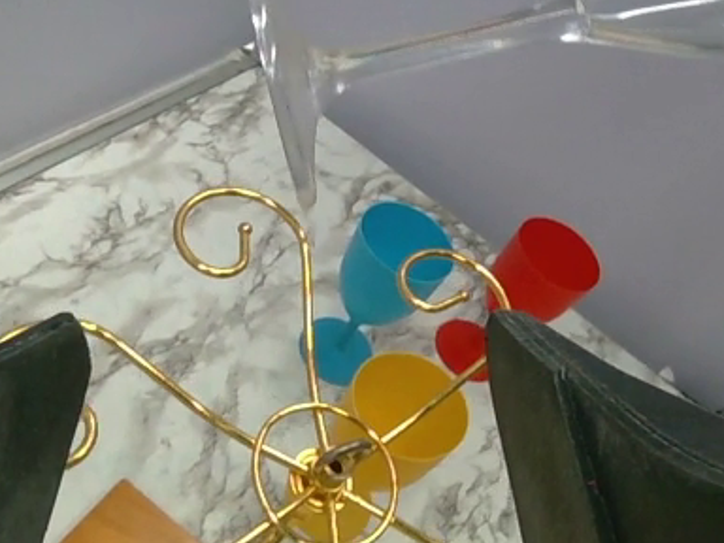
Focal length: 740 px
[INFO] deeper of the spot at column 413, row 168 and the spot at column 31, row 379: the spot at column 413, row 168
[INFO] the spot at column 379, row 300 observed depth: 600 millimeters
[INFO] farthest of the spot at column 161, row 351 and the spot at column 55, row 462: the spot at column 161, row 351
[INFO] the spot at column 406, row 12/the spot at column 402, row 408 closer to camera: the spot at column 402, row 408
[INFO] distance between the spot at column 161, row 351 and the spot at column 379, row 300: 200 millimeters
